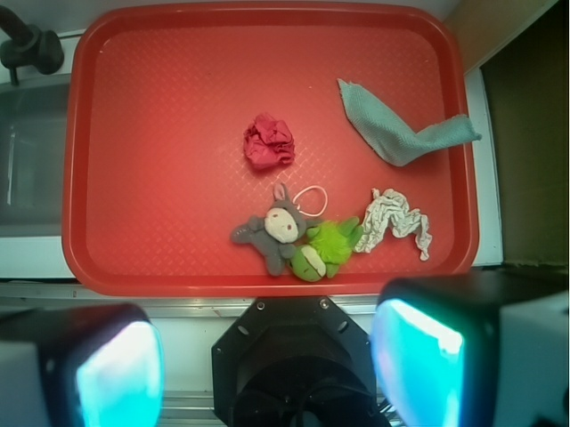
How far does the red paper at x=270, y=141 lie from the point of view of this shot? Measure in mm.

The red paper at x=270, y=141 sits about 261 millimeters away.

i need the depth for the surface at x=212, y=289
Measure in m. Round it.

Roughly 0.27 meters.

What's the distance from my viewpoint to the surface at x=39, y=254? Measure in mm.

287 millimeters or so.

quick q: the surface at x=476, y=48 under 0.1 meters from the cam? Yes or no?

no

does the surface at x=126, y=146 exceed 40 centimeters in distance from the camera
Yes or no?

no

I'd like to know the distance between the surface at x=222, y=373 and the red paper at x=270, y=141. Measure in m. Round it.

Somewhere around 0.21 meters.

